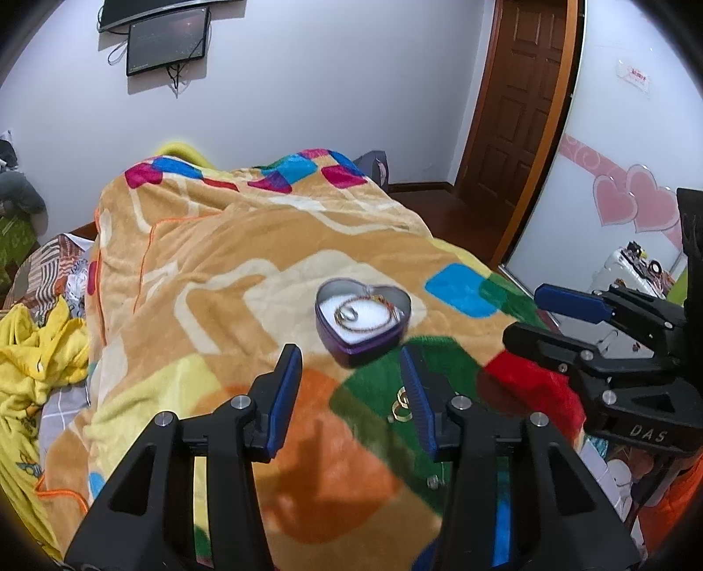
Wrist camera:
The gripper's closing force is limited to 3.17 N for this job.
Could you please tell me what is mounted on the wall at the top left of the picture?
It is a dark, flat rectangular panel that looks like a screen, with cables hanging from it.
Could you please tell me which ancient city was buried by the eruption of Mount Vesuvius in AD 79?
Pompeii was buried by the eruption of Mount Vesuvius in AD 79.
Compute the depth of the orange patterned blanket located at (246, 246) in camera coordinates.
0.340 meters
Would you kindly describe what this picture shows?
A black gripper with blue pads is held over a bed with a colourful patterned cover, where a heart-shaped container and some small shiny items lie, in a room with pale walls and a brown door.
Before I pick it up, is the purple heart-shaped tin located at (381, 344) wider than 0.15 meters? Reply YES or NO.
NO
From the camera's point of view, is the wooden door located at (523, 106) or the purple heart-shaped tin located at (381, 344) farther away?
the wooden door
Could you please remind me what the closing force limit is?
3.17 N.
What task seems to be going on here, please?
Sorting jewellery into a container, it seems.
